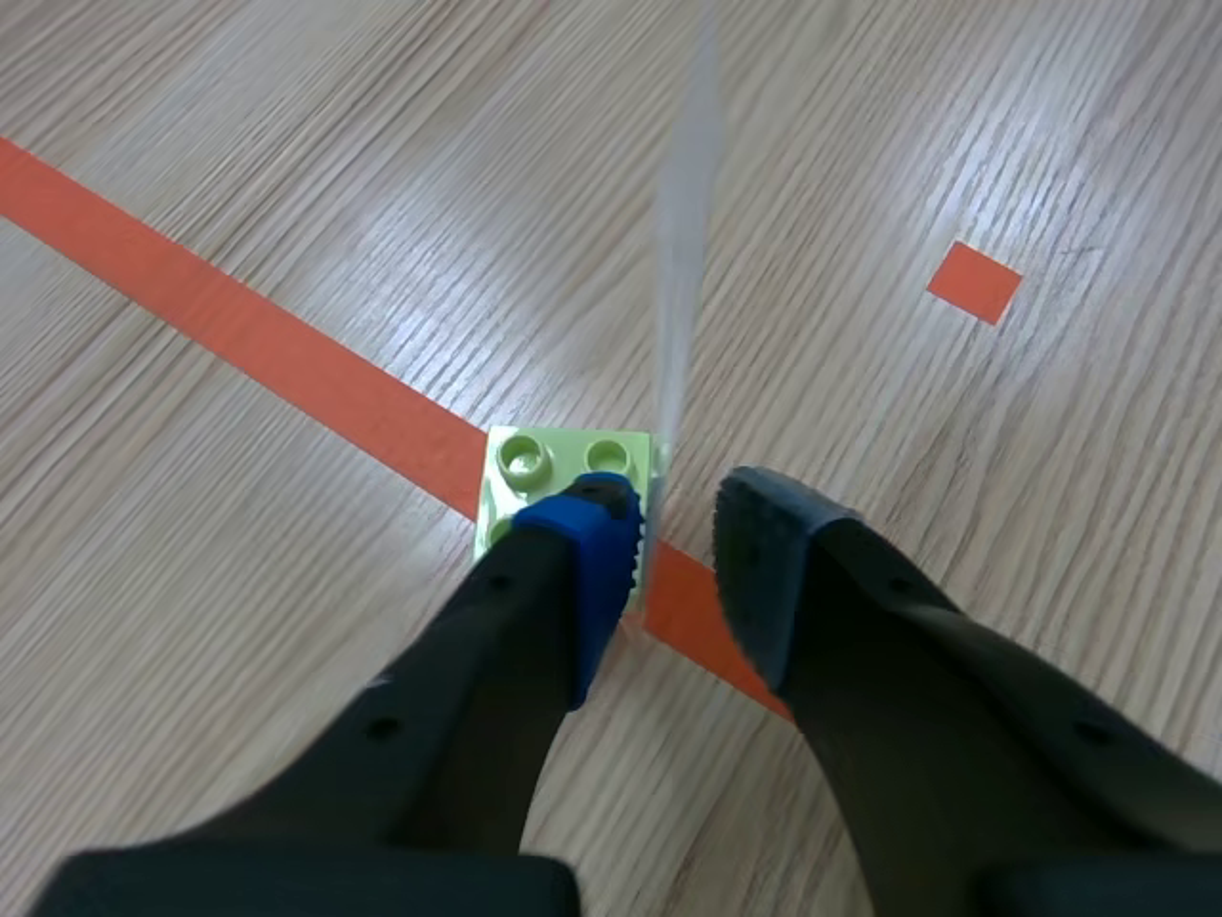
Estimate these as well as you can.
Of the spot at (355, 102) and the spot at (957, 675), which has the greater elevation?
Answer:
The spot at (957, 675)
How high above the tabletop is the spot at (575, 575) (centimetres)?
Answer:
4.9 cm
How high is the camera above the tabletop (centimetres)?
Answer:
17.5 cm
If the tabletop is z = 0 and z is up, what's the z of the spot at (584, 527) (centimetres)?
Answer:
5.0 cm
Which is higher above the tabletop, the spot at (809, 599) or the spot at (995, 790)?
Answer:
The spot at (995, 790)
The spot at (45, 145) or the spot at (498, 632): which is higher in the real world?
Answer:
The spot at (498, 632)
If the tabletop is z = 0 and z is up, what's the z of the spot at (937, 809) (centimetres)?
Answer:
7.2 cm
